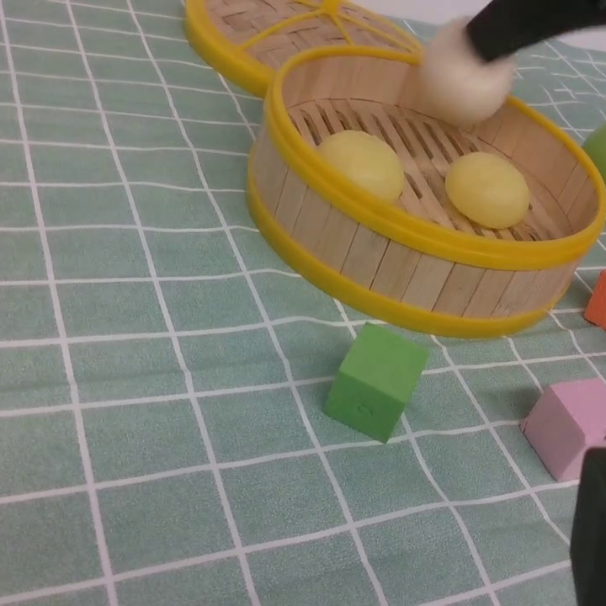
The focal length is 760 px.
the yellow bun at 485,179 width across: 56 mm
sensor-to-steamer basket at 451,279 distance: 397 mm
